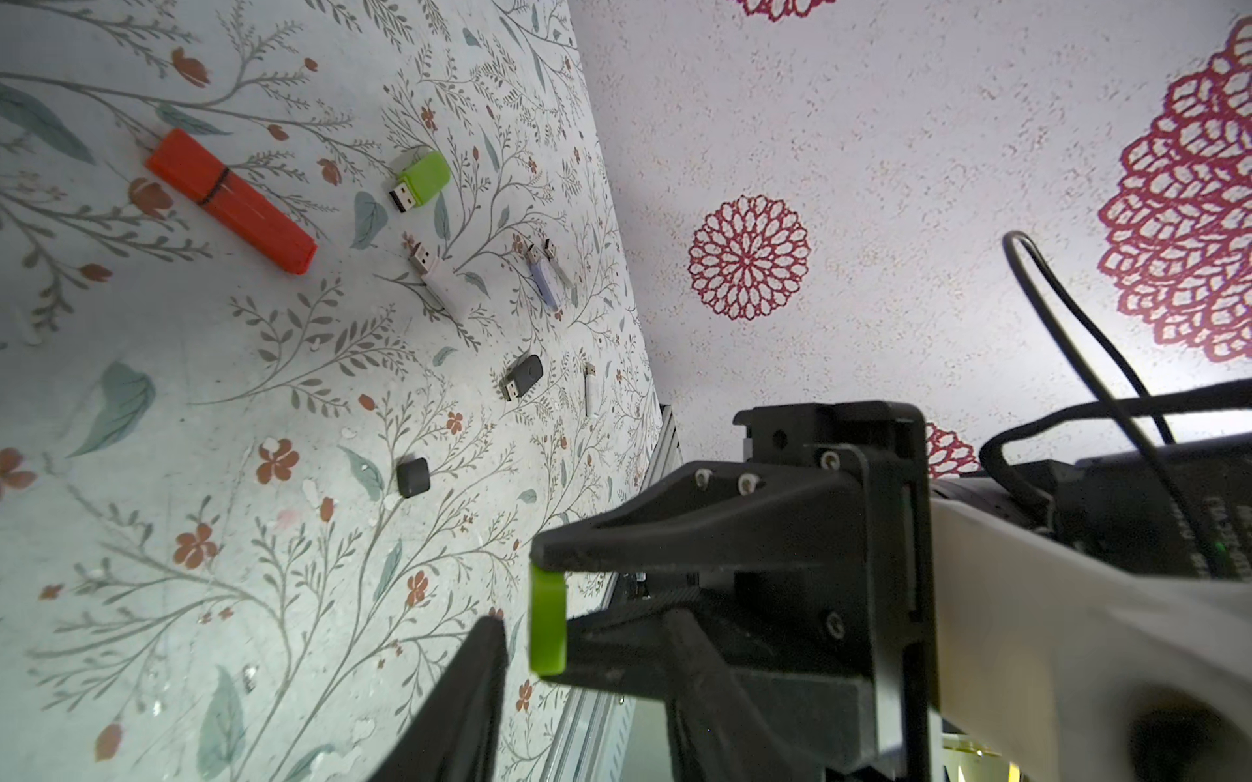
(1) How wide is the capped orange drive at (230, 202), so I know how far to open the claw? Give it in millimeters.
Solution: approx. 18 millimeters
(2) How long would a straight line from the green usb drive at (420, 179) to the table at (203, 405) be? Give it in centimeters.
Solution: approx. 16.9 centimeters
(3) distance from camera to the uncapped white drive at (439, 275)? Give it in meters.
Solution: approx. 0.268 meters
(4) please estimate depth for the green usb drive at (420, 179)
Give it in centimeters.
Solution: approx. 26.4 centimeters
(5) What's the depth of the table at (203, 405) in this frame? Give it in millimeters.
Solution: approx. 154 millimeters
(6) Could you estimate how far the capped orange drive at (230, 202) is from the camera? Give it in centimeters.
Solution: approx. 16.5 centimeters
